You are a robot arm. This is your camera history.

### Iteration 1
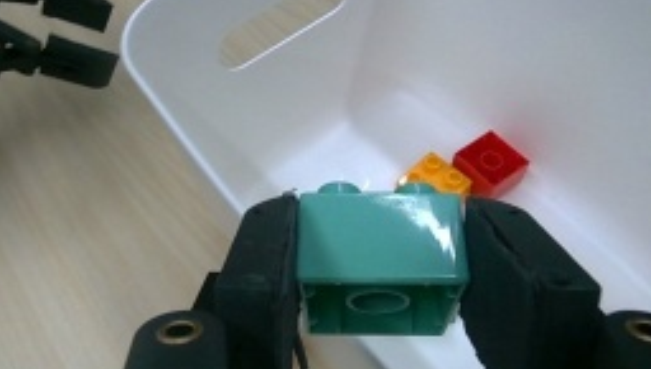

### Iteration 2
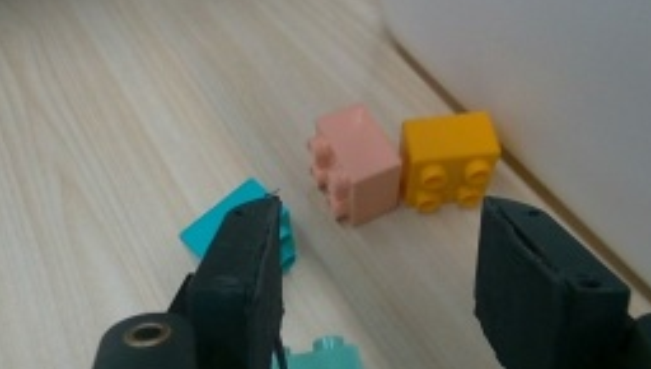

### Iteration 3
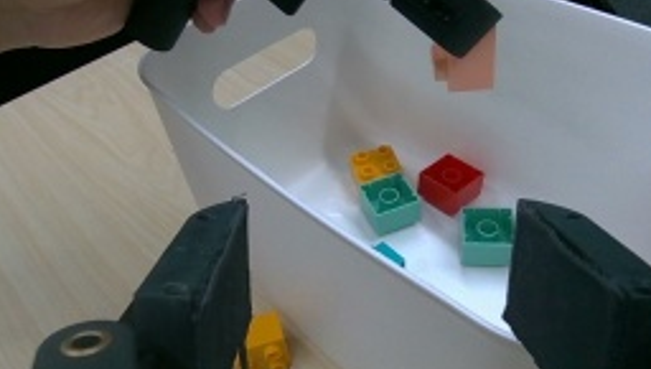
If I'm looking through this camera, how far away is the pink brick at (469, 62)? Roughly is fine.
9 in

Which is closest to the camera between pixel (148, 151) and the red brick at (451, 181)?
the red brick at (451, 181)

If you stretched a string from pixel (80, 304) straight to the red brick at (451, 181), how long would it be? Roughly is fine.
10 in

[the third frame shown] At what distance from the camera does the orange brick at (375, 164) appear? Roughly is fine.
15 in

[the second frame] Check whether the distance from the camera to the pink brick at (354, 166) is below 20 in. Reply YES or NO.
YES

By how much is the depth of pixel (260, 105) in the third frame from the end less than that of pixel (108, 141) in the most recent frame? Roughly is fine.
7 in

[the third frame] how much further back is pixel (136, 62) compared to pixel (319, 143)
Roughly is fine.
6 in

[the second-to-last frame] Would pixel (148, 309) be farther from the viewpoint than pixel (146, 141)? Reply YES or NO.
NO

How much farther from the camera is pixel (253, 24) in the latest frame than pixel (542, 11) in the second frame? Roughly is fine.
7 in

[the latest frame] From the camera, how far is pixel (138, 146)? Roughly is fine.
19 in

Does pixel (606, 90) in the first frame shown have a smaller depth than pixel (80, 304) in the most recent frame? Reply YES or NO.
YES

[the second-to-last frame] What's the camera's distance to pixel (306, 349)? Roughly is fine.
7 in

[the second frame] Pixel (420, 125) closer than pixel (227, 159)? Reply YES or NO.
YES

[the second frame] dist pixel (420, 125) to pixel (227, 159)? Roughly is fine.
3 in

